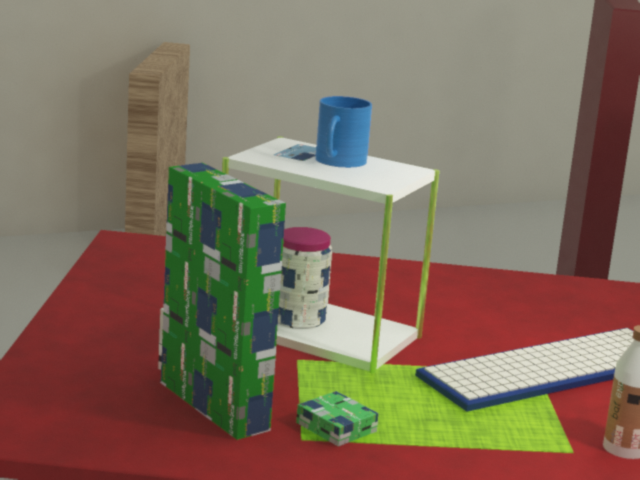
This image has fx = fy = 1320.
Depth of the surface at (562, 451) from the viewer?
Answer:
That's 180 cm.
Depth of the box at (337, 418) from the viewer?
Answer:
That's 178 cm.
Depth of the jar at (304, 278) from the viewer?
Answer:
That's 207 cm.
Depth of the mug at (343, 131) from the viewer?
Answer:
That's 201 cm.
